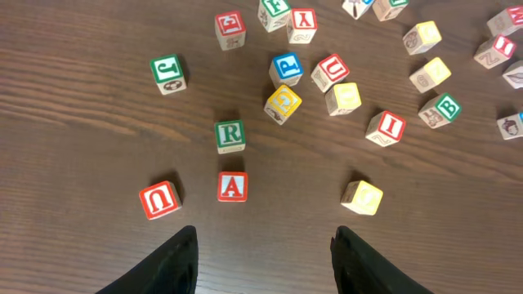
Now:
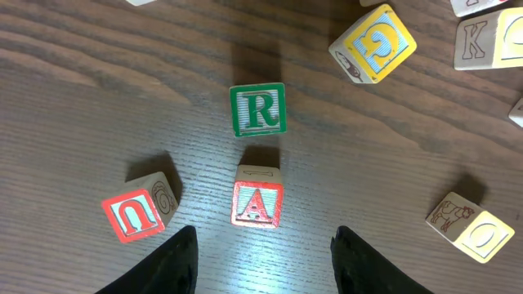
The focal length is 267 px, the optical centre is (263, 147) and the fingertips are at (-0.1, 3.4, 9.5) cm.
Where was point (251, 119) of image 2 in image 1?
[226, 138]
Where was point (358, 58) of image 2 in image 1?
[276, 107]
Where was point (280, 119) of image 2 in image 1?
[241, 137]
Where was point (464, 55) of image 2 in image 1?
[330, 107]
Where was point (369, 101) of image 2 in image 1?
[290, 134]
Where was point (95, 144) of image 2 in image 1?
[132, 168]
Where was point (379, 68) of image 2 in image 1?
[286, 110]
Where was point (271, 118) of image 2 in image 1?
[237, 137]
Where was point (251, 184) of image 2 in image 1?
[228, 174]
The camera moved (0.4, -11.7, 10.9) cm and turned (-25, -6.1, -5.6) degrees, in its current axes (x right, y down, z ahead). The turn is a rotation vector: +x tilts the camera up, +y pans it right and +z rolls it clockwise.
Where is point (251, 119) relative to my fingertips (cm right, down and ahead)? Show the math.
In image 1: (226, 138)
Lens distortion: small
With the camera's turn undone = (226, 138) rotated by (25, 6.1, 5.6) degrees = (260, 9)
Shift in y = 9 − 119 = -110 px
Pixels from centre = 9 − 147 = -138 px
Depth = (focal length × move down − pixels from centre × move ahead) ÷ shift = (267 × (-11.7) − (-138) × 10.9) ÷ (-110) = (-3123.9 − (-1504.2)) ÷ (-110) = -1619.7 ÷ (-110) = 14.7 cm
Right of the camera = (x − centre x) × depth ÷ focal length = (251 − 263) × 14.7 ÷ 267 = -0.7 cm
Down from the camera = (y − centre y) × depth ÷ focal length = (119 − 147) × 14.7 ÷ 267 = -1.5 cm
Offset = (right, down, depth) − fingertips = (-0.7, -1.5, 14.7) − (-0.1, 3.4, 9.5) = (-0.6, -4.9, 5.2) cm
Would closing now pinch that exact spot? no
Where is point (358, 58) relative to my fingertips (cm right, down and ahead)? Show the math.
In image 1: (276, 107)
Lens distortion: small
With the camera's turn undone = (276, 107) rotated by (25, 6.1, 5.6) degrees = (322, -28)
Shift in y = -28 − 58 = -86 px
Pixels from centre = -28 − 147 = -175 px
Depth = (focal length × move down − pixels from centre × move ahead) ÷ shift = (267 × (-11.7) − (-175) × 10.9) ÷ (-86) = (-3123.9 − (-1907.5)) ÷ (-86) = -1216.4 ÷ (-86) = 14.1 cm
Right of the camera = (x − centre x) × depth ÷ focal length = (358 − 263) × 14.1 ÷ 267 = 5.0 cm
Down from the camera = (y − centre y) × depth ÷ focal length = (58 − 147) × 14.1 ÷ 267 = -4.7 cm
Offset = (right, down, depth) − fingertips = (5.0, -4.7, 14.1) − (-0.1, 3.4, 9.5) = (5.1, -8.1, 4.6) cm
Would closing now pinch that exact spot? no
